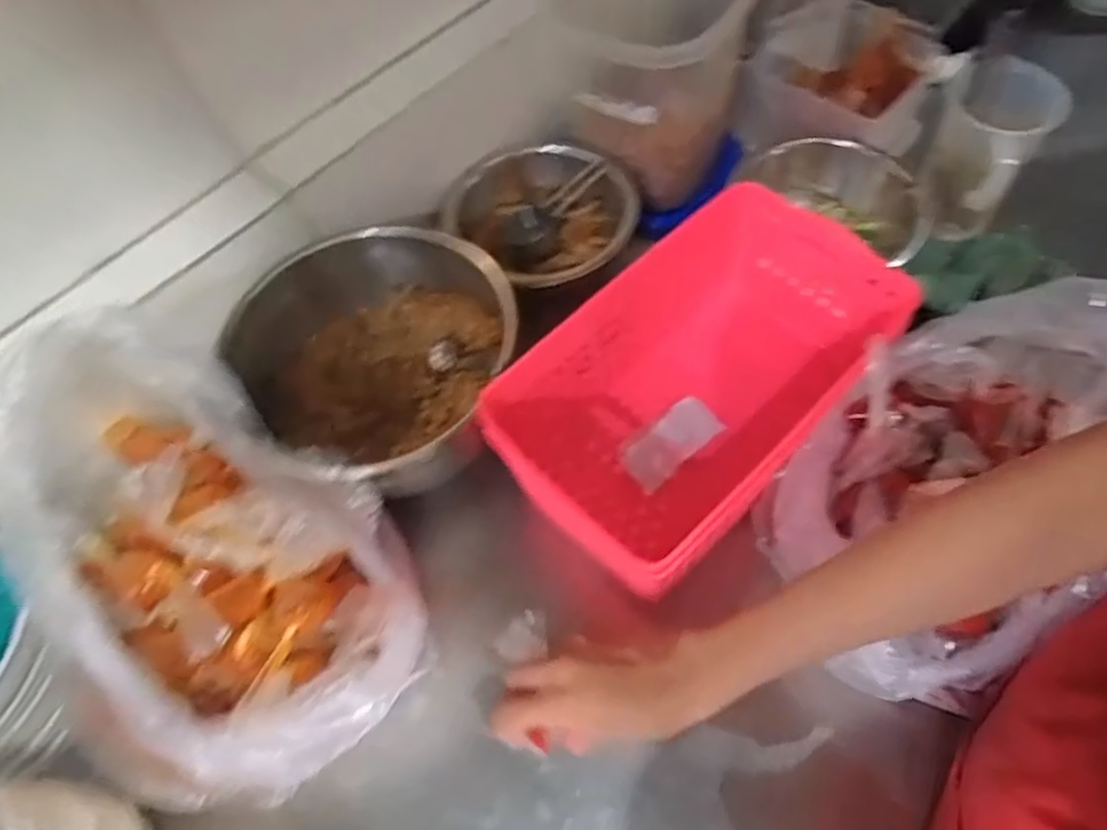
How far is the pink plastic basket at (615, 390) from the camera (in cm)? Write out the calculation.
Endpoints: (831, 219), (549, 522)
Actual size ≈ 31.1 cm
Size in the image = √((831 − 549)² + (522 − 219)²) = 414 px
Focal length ≈ 700 px
Distance from the camera = focal length × actual size ÷ size in the image = 700 × 31.1 ÷ 414 = 52.6 cm
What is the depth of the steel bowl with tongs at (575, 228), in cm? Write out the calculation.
Endpoints: (439, 216), (639, 216)
Actual size ≈ 18.8 cm
Size in the image = 639 − 439 = 200 px
Distance from the camera = focal length × actual size ÷ size in the image = 700 × 18.8 ÷ 200 = 65.8 cm
